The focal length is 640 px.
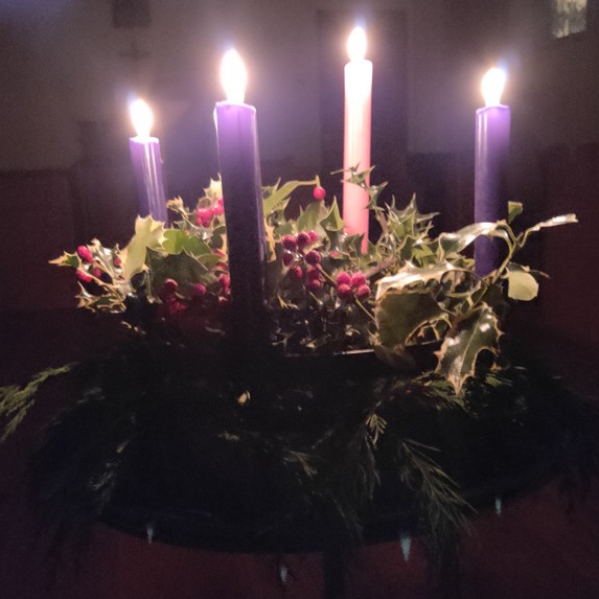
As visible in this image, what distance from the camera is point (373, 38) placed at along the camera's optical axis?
4716 millimetres

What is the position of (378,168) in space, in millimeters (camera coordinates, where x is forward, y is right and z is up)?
(4224, 524, 860)

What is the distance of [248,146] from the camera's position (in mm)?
420

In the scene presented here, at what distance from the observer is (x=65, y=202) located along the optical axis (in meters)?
3.33

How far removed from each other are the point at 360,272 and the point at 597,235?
199 centimetres

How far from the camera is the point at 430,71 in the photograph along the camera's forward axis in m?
4.72

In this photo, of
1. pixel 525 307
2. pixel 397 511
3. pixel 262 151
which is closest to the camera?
pixel 397 511

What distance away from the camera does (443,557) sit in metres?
0.42

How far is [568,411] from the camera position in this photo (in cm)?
49

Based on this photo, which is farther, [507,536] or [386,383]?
[507,536]

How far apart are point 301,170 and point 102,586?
9.87 ft

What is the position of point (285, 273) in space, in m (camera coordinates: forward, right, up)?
(0.48, -0.01, 0.02)

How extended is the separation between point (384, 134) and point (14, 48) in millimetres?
2610

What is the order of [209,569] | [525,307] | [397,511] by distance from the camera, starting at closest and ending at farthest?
[397,511], [209,569], [525,307]

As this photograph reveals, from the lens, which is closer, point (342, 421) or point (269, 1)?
point (342, 421)

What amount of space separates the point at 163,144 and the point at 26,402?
165 inches

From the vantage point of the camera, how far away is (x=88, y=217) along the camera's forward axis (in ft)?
11.1

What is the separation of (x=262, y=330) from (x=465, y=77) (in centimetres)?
476

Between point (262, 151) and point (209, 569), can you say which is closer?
point (209, 569)

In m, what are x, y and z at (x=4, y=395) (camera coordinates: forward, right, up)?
(0.51, -0.23, -0.08)

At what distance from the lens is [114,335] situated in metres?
0.74

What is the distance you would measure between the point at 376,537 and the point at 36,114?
185 inches

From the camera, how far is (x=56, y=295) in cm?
343
